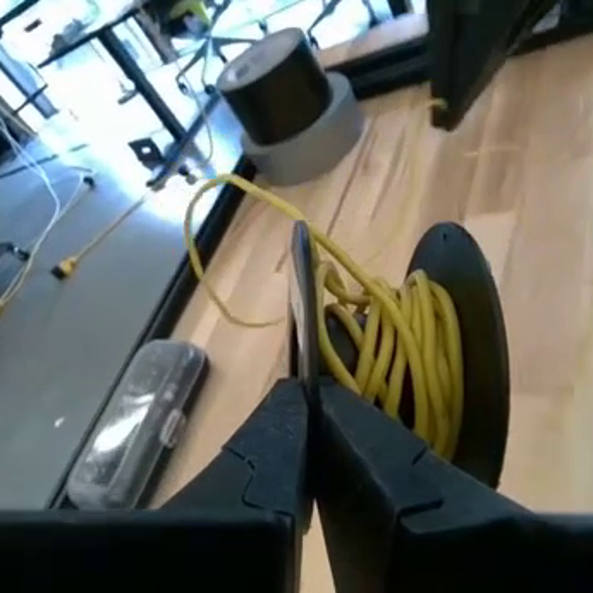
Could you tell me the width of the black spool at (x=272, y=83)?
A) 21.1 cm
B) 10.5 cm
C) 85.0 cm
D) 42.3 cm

B)

